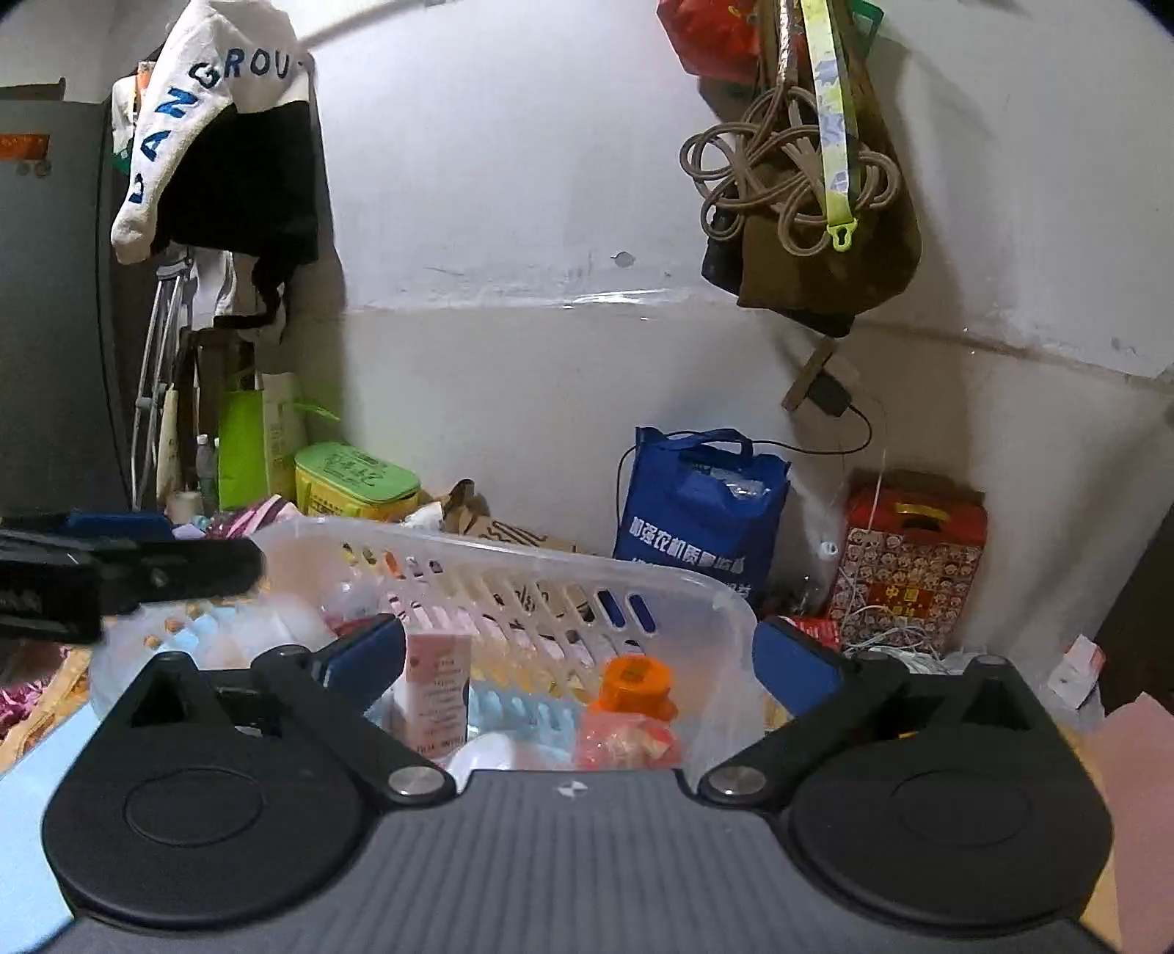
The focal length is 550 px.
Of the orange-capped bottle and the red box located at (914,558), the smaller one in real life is the orange-capped bottle.
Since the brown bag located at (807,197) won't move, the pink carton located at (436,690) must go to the right in the image to meet it.
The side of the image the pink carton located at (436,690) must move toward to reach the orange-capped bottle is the right.
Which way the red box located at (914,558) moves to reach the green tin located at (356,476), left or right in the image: left.
